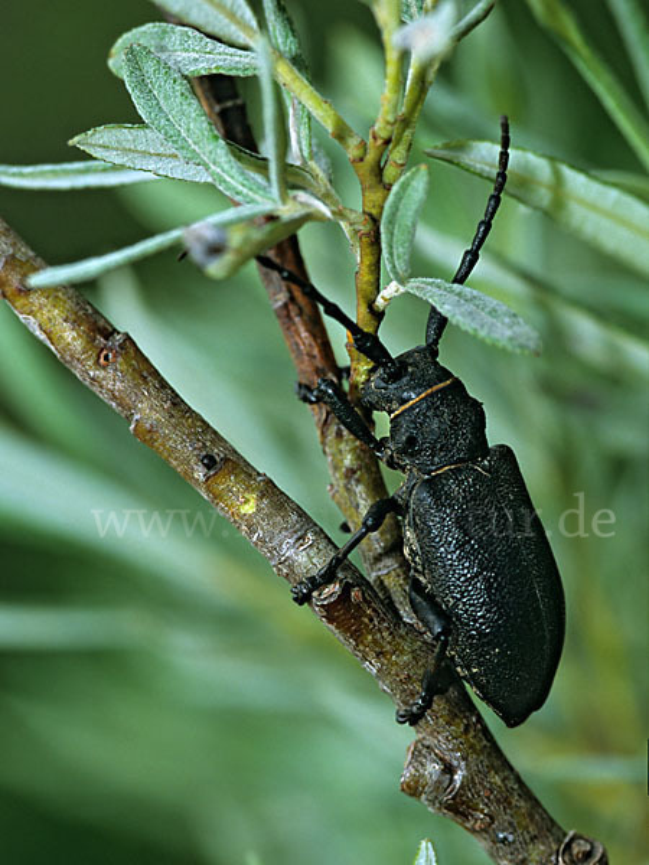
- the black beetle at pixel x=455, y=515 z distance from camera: 8.2cm
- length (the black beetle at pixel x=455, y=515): 3.7cm
